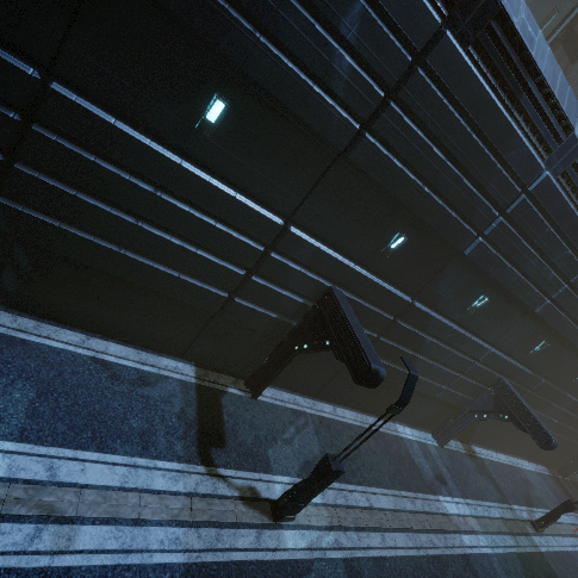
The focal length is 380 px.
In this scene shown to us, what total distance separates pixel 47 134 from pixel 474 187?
1127 centimetres

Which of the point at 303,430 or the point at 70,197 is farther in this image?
the point at 303,430

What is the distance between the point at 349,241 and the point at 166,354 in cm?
696

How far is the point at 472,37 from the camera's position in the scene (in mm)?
9005

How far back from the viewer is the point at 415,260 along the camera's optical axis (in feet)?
41.8

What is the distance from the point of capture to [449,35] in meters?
8.51

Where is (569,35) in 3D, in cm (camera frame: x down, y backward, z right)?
(-1666, -2334, 1840)

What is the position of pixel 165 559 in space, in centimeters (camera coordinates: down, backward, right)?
(565, -833, -255)

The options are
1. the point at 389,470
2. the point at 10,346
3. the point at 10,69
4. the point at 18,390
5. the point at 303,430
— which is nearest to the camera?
the point at 10,69

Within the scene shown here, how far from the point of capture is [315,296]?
12.4 m

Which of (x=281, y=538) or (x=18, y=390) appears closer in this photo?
(x=18, y=390)

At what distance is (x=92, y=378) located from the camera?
1049 centimetres

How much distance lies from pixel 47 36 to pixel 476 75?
9388 mm

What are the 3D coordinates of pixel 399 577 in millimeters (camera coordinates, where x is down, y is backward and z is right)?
(8891, -11754, 3469)

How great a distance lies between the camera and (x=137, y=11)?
7.34 metres

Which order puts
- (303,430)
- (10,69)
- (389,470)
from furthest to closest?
(389,470), (303,430), (10,69)

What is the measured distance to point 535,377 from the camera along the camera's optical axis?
19.4m

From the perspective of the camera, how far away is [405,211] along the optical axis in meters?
11.4

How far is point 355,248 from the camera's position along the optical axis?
11879 millimetres

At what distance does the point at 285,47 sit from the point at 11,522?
416 inches

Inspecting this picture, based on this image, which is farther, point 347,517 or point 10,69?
point 347,517

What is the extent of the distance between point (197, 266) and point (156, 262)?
3.42 feet

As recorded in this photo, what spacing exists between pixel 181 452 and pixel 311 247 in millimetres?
6618
